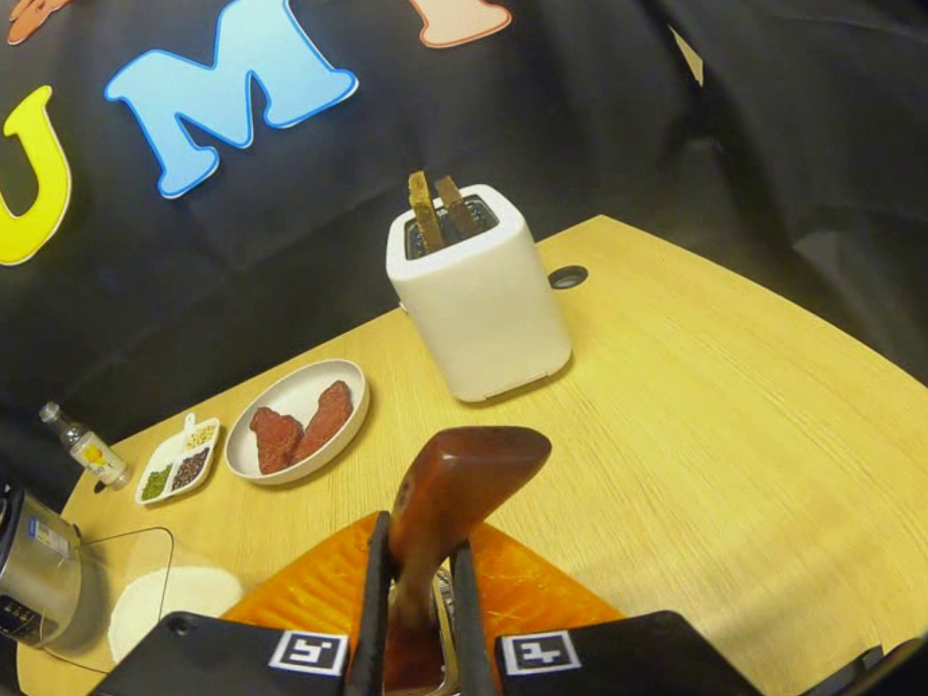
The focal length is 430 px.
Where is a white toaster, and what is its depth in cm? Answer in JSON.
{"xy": [475, 289], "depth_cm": 31.8}
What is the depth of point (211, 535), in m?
0.377
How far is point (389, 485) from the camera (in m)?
0.349
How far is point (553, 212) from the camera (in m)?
0.680
